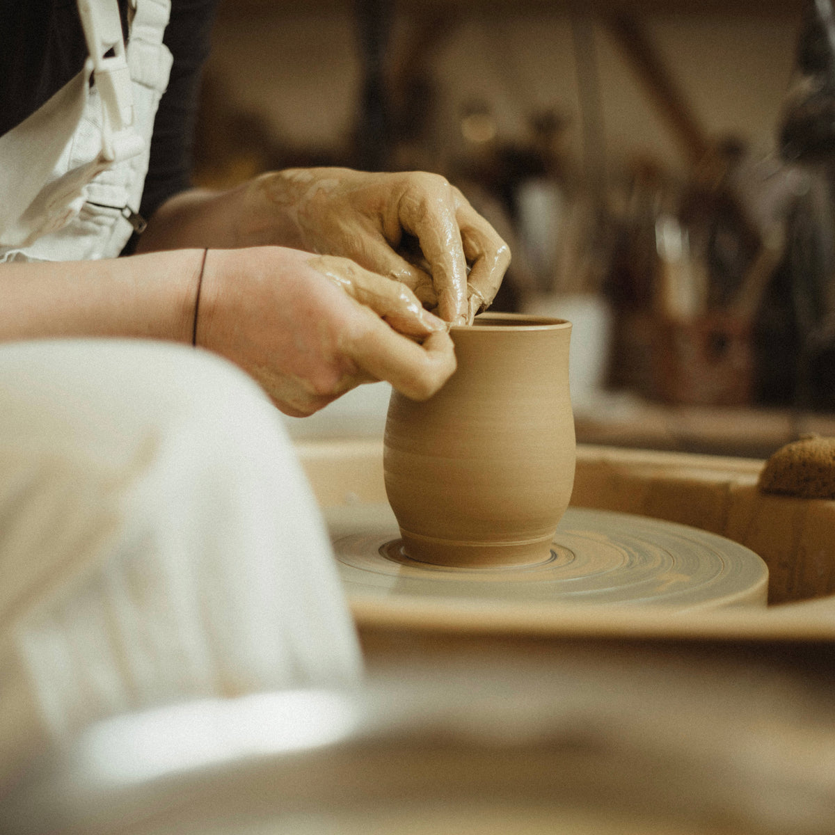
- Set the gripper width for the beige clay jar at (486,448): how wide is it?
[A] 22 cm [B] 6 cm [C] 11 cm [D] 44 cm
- [C] 11 cm
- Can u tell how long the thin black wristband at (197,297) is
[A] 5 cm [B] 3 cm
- [A] 5 cm
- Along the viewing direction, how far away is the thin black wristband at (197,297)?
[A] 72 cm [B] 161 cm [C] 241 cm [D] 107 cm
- [A] 72 cm
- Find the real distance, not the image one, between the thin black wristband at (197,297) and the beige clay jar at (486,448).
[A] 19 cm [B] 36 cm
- [A] 19 cm
